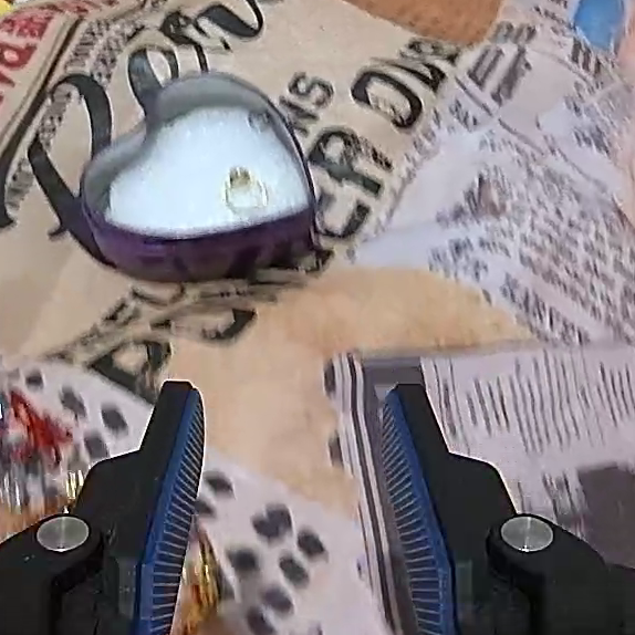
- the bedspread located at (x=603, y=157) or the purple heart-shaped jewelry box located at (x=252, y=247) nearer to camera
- The purple heart-shaped jewelry box, I think.
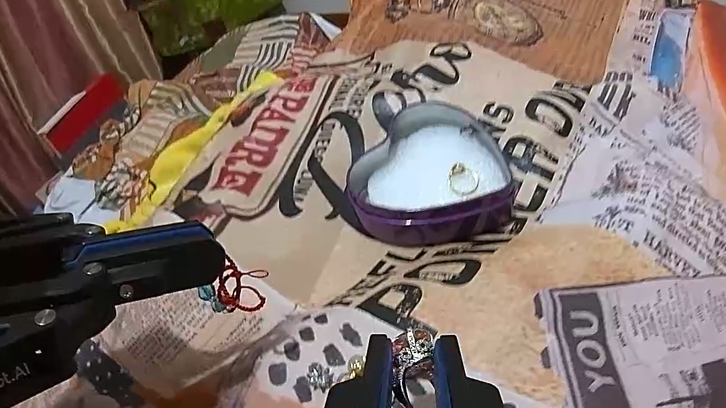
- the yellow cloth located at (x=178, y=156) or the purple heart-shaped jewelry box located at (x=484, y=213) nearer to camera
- The purple heart-shaped jewelry box, I think.
